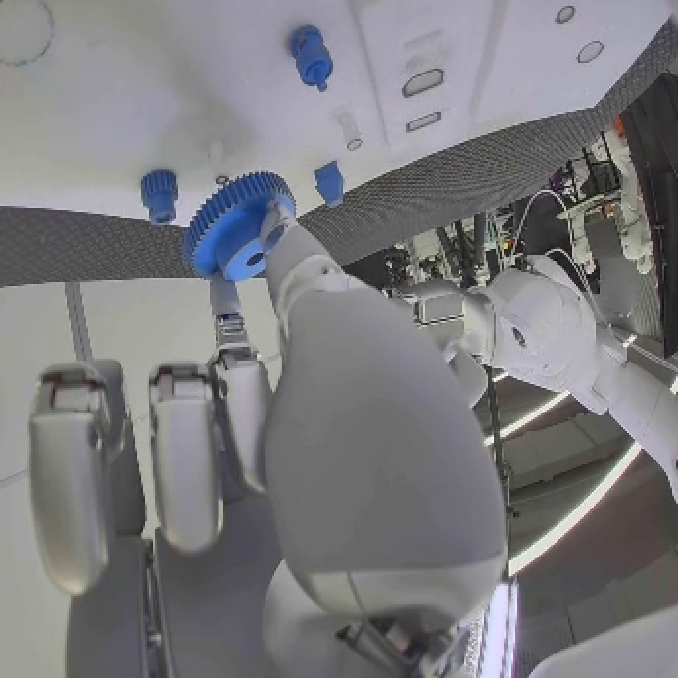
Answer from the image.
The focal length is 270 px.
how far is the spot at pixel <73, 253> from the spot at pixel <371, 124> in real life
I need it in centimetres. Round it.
24 cm.
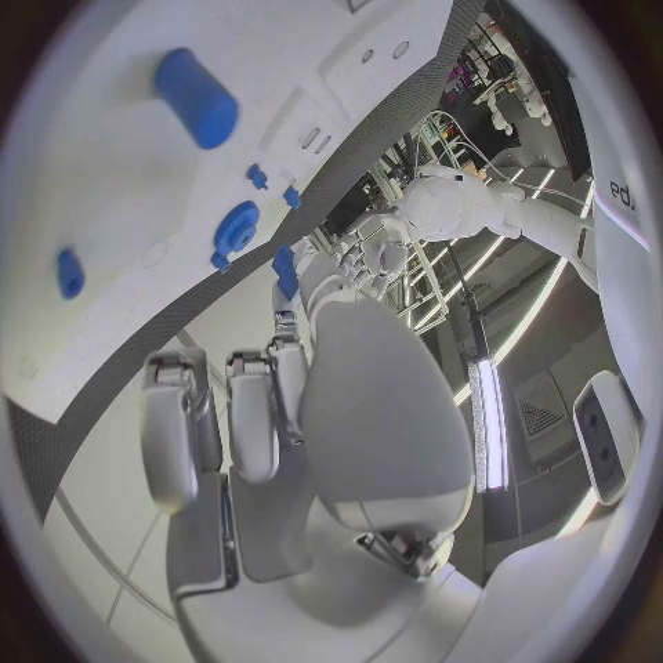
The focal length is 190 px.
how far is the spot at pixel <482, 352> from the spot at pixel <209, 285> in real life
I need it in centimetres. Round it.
83 cm.
